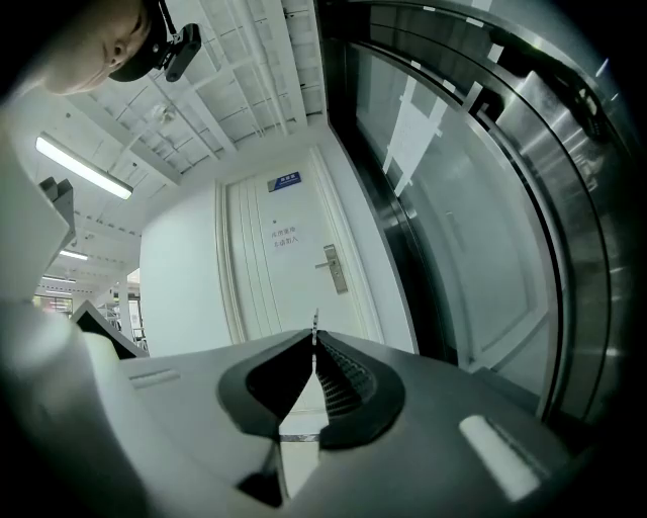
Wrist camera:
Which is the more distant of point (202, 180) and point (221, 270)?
point (202, 180)
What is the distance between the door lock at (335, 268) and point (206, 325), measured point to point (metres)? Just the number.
1.123
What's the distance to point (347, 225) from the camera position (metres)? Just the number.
1.007
